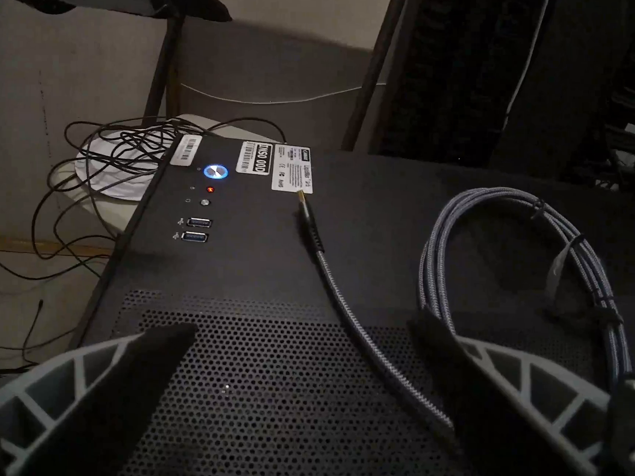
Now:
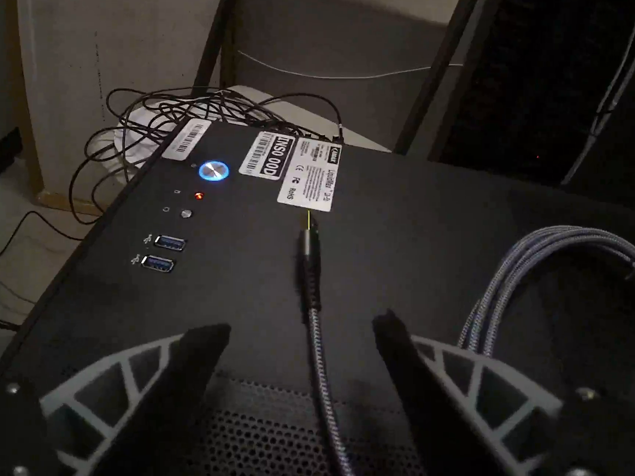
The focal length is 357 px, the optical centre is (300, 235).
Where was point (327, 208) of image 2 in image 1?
[310, 191]
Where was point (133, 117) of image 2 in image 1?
[93, 148]
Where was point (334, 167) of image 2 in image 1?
[308, 163]
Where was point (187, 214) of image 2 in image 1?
[206, 203]
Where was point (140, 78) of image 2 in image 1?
[87, 113]
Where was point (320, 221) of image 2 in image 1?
[308, 198]
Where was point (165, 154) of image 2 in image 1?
[172, 162]
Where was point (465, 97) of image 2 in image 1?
[391, 112]
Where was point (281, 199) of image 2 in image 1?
[274, 188]
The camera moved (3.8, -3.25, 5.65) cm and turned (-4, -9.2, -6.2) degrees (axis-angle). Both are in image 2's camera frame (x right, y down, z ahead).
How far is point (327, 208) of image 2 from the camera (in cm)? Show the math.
Match in image 1: (310, 191)
Lens distortion: small
Without the rotation = (310, 191) rotated by (4, 9.2, 6.2) degrees = (375, 169)
Disparity in x = 375 − 327 = 48 px
Pixels from centre = 375 − 300 = 75 px
Depth = (focal length × move right − pixels from centre × move ahead) ÷ disparity = (357 × 3.8 − 75 × 5.65) ÷ 48 = (1356.6 − 423.75) ÷ 48 = 932.85 ÷ 48 = 19.4 cm
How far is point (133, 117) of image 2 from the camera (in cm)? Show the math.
Match in image 1: (93, 148)
Lens distortion: too large to triangulate
Depth by eye ≈ 60.3 cm
